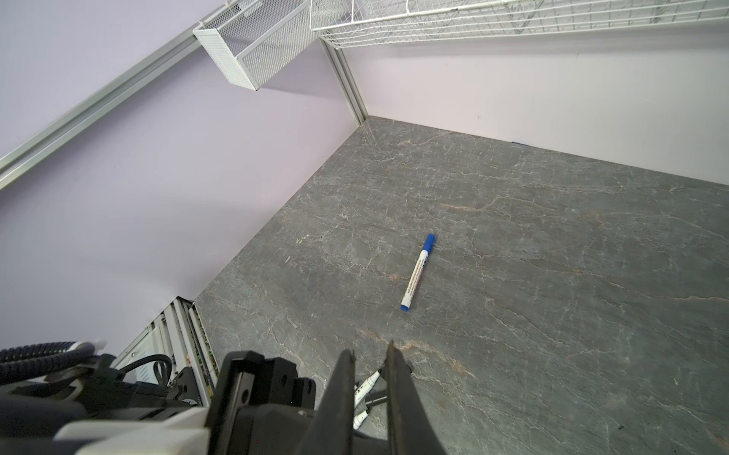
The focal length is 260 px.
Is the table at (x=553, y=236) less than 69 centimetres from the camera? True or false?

True

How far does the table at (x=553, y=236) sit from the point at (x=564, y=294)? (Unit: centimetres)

8.8 centimetres

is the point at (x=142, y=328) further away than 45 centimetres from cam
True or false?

True

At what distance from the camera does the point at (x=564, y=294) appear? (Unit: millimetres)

351 millimetres

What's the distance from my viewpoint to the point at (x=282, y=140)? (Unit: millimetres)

697 millimetres

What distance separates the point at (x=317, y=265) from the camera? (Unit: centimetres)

55.1 centimetres

